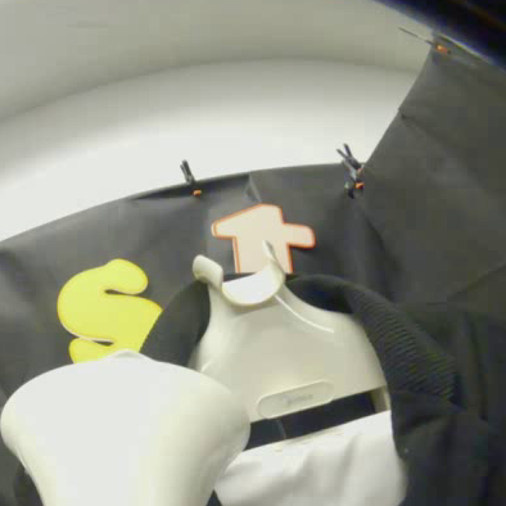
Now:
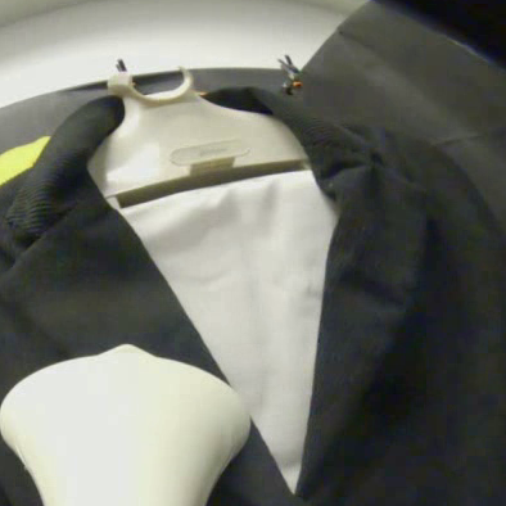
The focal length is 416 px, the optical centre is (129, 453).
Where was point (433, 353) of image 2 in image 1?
out of view
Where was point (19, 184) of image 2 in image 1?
hidden
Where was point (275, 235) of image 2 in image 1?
[345, 497]
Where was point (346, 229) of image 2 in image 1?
[408, 504]
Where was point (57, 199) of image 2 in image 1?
hidden
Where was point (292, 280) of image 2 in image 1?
out of view
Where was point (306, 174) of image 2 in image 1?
[384, 425]
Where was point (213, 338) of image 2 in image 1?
out of view
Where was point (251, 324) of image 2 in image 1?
out of view
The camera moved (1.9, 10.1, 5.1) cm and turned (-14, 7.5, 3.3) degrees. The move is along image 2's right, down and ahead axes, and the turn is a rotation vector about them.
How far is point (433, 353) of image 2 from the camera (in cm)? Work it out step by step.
Match in image 1: out of view, so can't triangulate
Estimated depth ~ 16.3 cm
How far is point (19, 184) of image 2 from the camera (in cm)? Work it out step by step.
Match in image 1: hidden, so can't triangulate
Estimated depth ~ 19.4 cm
